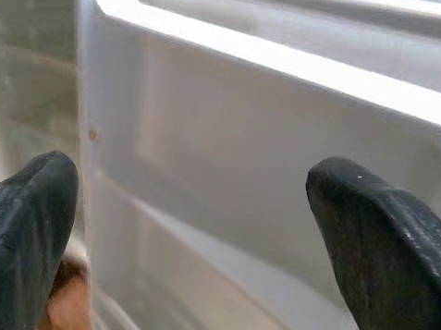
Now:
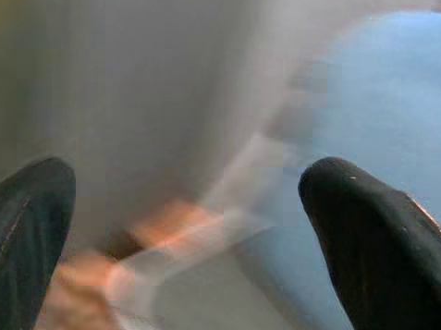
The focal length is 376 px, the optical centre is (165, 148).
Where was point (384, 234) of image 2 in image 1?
on the gripper
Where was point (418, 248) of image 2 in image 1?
on the gripper
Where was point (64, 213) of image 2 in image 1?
on the gripper
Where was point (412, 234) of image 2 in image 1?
on the gripper
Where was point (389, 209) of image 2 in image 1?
on the gripper
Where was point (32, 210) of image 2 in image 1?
on the gripper
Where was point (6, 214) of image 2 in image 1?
on the gripper
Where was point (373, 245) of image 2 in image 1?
on the gripper
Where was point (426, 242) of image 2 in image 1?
on the gripper
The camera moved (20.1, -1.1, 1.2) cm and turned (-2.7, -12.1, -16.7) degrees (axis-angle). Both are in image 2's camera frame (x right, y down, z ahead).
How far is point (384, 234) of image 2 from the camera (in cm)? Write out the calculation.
In image 1: it moves with the camera, so can't triangulate
Depth by eye ≈ 7.0 cm
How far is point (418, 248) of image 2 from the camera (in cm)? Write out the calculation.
In image 1: it moves with the camera, so can't triangulate
Depth by eye ≈ 6.3 cm
